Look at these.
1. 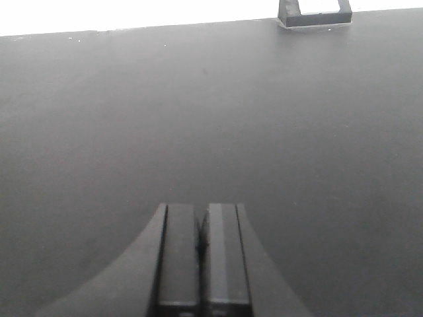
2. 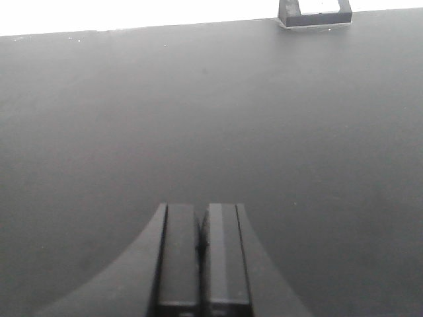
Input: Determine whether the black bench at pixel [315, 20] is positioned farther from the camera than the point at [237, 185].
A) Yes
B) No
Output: A
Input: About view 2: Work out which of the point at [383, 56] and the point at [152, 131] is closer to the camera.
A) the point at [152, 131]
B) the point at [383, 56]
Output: A
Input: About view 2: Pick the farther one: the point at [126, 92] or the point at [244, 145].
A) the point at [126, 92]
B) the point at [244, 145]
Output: A
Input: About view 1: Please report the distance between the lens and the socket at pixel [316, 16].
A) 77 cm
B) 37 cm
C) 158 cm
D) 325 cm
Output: A
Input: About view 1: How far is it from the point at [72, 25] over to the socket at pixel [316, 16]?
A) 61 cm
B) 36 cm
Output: A
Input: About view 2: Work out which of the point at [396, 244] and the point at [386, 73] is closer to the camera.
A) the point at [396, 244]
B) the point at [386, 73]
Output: A
